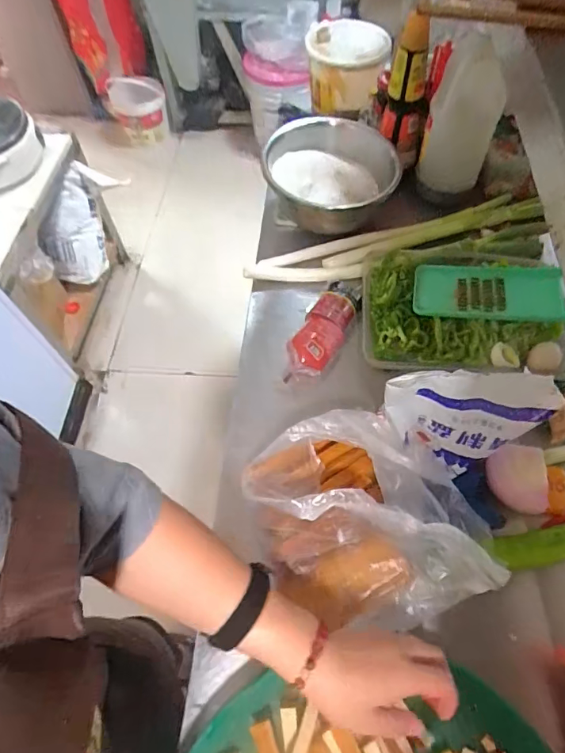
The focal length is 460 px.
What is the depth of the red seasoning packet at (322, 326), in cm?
70.2
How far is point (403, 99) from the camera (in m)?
0.839
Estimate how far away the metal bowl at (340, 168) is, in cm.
86.7
